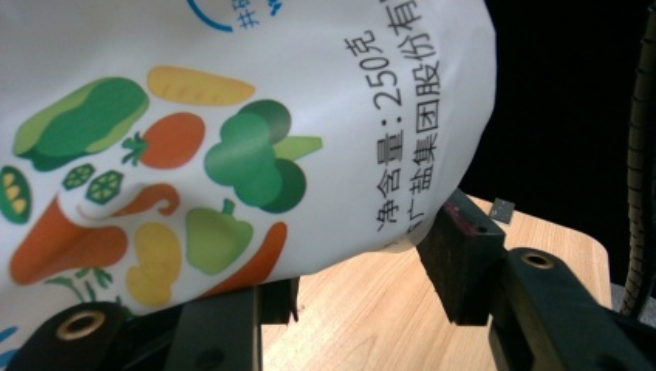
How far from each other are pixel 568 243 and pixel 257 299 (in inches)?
13.73

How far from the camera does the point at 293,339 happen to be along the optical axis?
214mm

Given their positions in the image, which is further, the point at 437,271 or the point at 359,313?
the point at 359,313

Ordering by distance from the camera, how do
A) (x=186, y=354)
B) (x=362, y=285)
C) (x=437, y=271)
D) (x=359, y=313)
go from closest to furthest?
1. (x=186, y=354)
2. (x=437, y=271)
3. (x=359, y=313)
4. (x=362, y=285)

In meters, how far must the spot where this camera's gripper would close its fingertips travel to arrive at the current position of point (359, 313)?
0.15

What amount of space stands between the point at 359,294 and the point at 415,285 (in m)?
0.05

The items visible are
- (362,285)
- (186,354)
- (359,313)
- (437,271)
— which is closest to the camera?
(186,354)

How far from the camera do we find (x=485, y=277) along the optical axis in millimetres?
75

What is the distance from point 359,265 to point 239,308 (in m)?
0.23

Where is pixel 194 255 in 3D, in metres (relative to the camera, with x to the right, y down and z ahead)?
(-0.024, 0.012, 0.059)

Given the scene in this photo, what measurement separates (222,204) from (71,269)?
0.03 metres

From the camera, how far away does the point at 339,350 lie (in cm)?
20.9

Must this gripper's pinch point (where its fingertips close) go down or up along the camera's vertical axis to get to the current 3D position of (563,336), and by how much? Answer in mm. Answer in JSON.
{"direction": "down", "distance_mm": 16}

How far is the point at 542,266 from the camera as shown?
2.70 inches

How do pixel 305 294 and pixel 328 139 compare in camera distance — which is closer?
pixel 328 139

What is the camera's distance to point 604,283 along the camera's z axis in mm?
272

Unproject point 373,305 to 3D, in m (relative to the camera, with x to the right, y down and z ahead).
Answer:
(0.032, 0.086, 0.241)

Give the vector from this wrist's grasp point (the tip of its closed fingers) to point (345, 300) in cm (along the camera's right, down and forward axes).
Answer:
(0.3, 7.6, 13.0)

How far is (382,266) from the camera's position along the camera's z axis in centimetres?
27.6

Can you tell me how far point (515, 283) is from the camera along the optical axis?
0.07m

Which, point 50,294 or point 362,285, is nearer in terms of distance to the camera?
point 50,294

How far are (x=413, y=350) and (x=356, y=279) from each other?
0.221 feet

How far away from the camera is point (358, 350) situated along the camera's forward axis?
0.687 feet

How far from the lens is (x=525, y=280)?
0.211ft

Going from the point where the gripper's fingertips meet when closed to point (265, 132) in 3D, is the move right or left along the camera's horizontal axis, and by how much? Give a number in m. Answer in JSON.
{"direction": "left", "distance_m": 0.020}

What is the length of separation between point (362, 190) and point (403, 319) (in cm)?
19.8

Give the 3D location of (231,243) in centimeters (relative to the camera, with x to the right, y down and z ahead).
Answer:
(-1.7, 1.0, 5.9)
